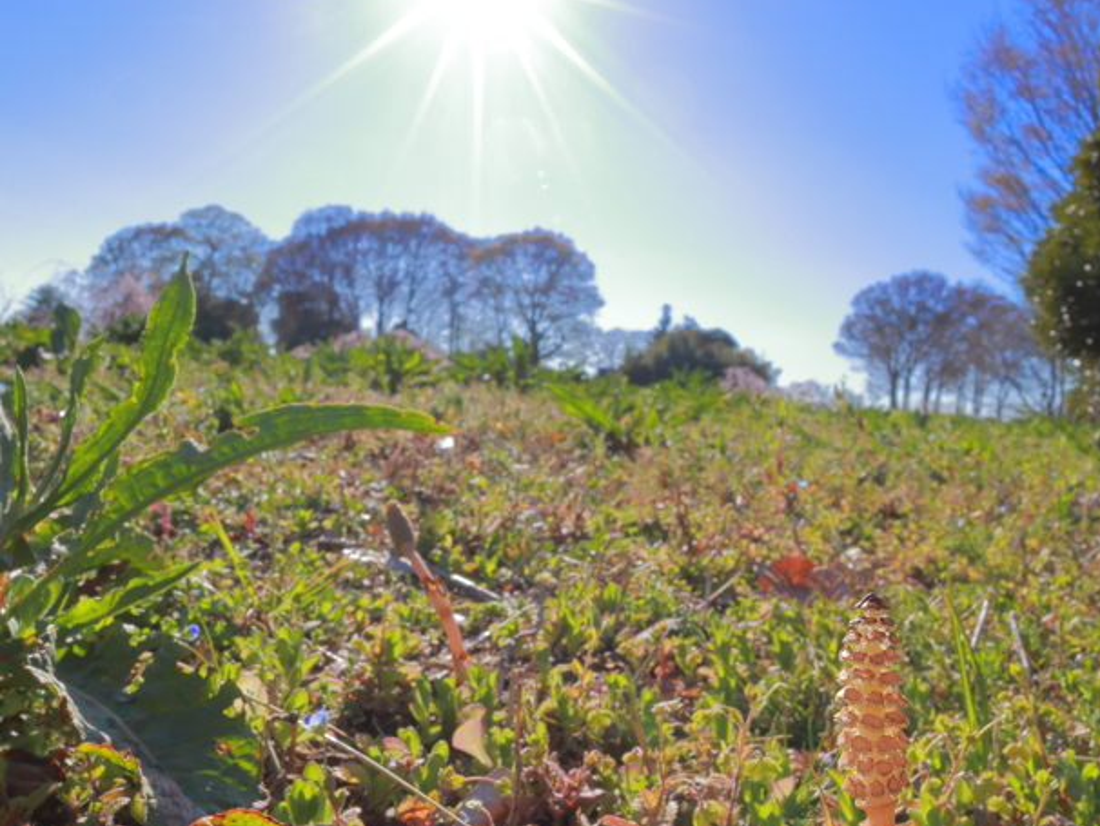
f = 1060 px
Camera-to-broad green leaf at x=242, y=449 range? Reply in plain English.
The camera's distance to the broad green leaf at x=242, y=449 comes out to 26 cm.
